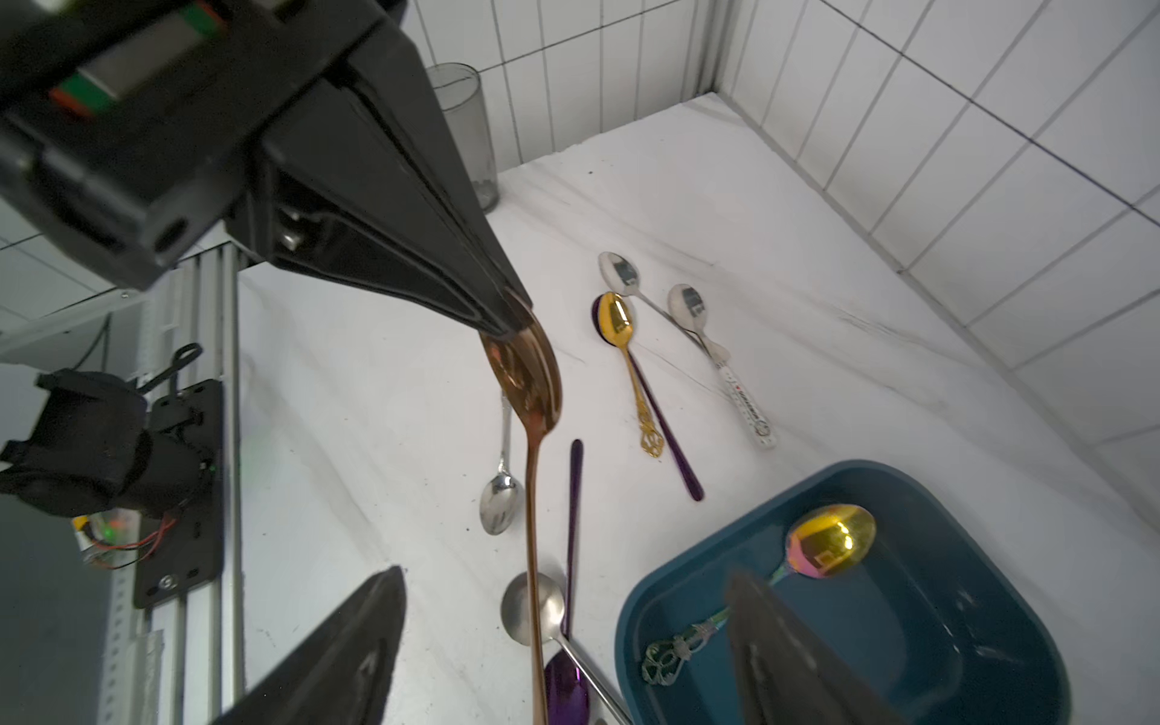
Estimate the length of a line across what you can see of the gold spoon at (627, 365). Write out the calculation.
Physical span ≈ 15.9 cm
Edges: (608, 292), (650, 454)
Span in the image = √((650 - 608)² + (454 - 292)²) = 167 px
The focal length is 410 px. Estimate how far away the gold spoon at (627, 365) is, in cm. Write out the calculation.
Depth = focal length · physical span / span in the image = 410 · 15.9 / 167 = 39.0 cm
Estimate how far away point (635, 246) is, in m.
0.485
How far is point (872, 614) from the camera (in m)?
0.303
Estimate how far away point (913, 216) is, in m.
0.426
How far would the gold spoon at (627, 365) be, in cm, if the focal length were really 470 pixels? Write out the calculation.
Depth = focal length · physical span / span in the image = 470 · 15.9 / 167 = 44.7 cm
